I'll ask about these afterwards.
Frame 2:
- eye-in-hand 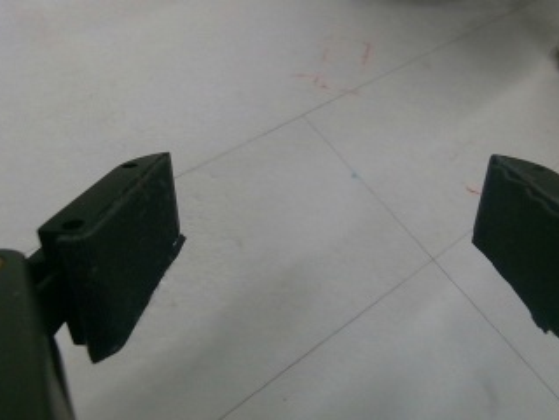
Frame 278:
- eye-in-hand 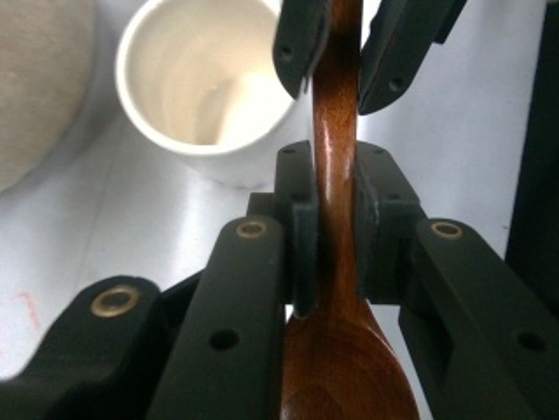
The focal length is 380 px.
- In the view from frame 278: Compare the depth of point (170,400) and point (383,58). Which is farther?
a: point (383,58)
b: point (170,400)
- a
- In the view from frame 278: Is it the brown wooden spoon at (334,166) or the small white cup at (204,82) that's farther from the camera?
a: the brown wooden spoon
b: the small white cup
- b
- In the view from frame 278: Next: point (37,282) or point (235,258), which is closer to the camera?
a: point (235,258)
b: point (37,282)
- a
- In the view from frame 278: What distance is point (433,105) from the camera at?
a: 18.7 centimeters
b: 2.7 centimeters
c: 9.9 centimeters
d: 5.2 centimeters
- a
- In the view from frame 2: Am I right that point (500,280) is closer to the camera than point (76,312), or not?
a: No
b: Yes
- a
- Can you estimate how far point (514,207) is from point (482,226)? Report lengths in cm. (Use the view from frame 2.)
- 1.3 centimeters.
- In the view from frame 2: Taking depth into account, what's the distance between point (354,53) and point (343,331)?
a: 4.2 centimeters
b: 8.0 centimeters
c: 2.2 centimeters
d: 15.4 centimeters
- d
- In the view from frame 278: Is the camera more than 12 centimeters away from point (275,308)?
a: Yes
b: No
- b
